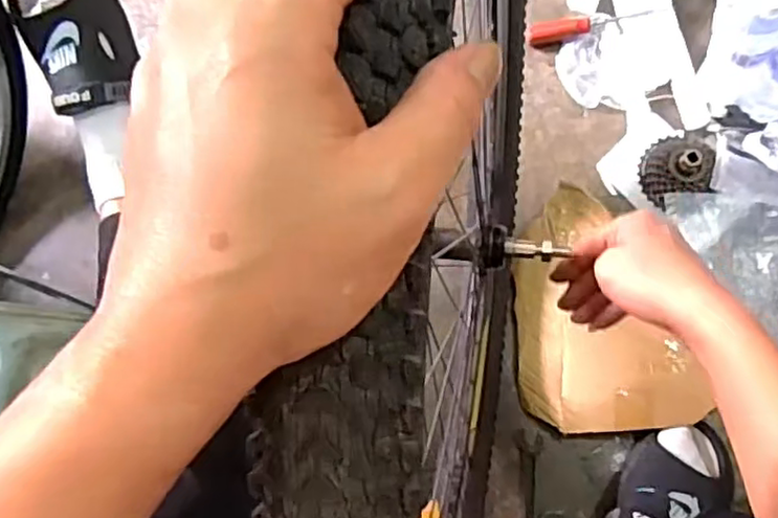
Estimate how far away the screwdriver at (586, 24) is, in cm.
95.5
